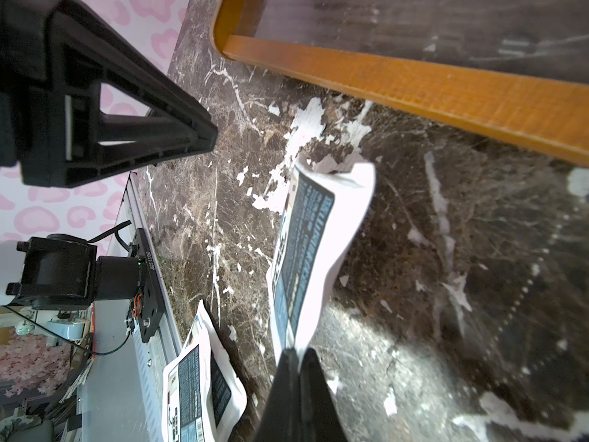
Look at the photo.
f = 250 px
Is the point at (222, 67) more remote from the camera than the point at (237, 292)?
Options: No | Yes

Yes

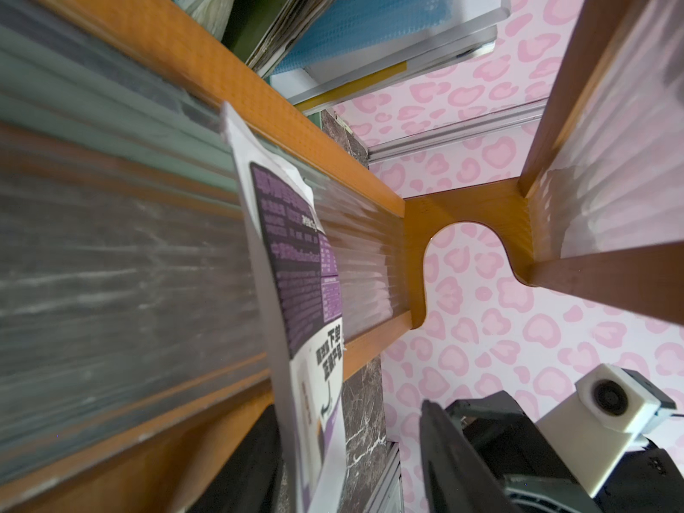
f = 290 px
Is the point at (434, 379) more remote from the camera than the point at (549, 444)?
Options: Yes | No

Yes

